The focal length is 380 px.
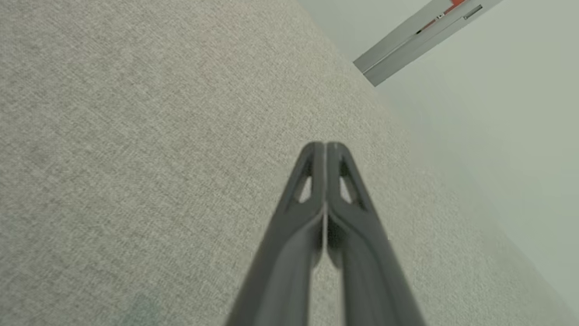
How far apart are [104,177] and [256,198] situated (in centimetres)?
8.0

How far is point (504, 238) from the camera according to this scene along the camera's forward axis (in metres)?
0.50

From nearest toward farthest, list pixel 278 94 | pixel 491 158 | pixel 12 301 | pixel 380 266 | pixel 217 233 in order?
1. pixel 380 266
2. pixel 12 301
3. pixel 217 233
4. pixel 278 94
5. pixel 491 158

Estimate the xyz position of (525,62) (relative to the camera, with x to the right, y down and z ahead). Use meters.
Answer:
(0.438, -0.185, 0.658)

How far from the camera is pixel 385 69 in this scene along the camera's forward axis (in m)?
0.74

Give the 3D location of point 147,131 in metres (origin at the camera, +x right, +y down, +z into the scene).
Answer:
(-0.070, -0.016, 0.190)

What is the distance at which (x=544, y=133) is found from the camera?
0.73 meters

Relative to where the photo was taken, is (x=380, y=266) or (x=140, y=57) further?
(x=140, y=57)

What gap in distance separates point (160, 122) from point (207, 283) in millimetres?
83

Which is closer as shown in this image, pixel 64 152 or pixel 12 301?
pixel 12 301

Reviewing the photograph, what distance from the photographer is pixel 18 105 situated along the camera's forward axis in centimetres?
15.6

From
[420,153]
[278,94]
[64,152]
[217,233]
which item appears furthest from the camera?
[420,153]

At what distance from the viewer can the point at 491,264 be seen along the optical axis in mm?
409

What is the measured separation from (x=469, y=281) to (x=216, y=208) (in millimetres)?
266

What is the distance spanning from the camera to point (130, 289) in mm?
157

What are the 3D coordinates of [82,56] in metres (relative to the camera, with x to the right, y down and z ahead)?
(-0.100, -0.052, 0.185)

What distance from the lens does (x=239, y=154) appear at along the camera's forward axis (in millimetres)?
223

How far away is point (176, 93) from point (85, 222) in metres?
0.09

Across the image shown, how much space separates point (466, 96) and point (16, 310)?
0.77 m

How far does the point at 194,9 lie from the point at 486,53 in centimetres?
60.2

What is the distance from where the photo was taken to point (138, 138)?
0.19 meters

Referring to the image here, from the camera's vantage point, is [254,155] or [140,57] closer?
[140,57]

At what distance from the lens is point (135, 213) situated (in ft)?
0.56
